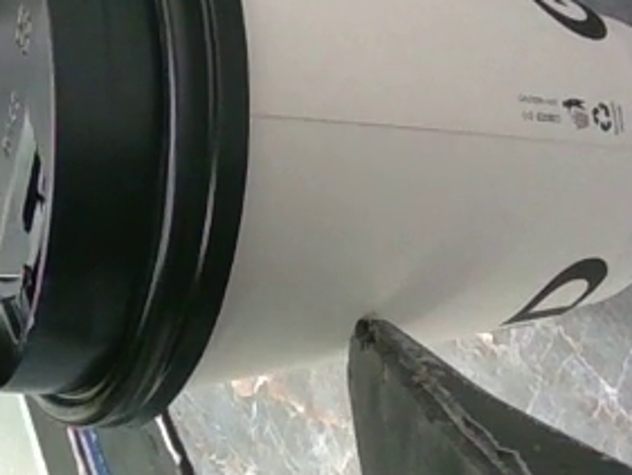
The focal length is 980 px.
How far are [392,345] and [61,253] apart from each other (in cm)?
4.6

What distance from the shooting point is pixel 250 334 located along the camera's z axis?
0.134 meters

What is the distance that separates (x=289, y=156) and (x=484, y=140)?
0.037 meters

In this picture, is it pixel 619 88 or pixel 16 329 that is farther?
pixel 619 88

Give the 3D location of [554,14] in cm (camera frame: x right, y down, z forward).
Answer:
(3.9, -3.8, 17.1)

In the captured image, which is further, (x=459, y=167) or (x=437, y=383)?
(x=459, y=167)

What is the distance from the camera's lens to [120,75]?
0.114 metres

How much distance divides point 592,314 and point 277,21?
0.109 metres

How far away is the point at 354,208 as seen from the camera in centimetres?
13.4

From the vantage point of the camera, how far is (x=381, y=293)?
0.147m

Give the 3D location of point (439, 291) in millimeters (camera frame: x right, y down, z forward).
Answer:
(18, 8, 156)

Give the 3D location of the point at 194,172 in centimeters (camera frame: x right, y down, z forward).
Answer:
(-1.5, -0.8, 11.5)

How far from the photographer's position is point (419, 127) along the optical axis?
139mm

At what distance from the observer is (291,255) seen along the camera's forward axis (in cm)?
13.1

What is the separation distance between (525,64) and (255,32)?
0.053 metres

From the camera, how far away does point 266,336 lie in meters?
0.138

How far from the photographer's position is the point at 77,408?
0.138 meters

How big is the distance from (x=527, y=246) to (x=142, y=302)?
0.070 meters

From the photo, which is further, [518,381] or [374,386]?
[518,381]

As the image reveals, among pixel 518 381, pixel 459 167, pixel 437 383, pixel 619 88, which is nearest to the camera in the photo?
pixel 437 383

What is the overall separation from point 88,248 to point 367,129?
4.1cm

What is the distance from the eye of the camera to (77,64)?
11.3 cm

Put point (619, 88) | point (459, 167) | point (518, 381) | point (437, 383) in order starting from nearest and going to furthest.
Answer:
point (437, 383) → point (459, 167) → point (619, 88) → point (518, 381)
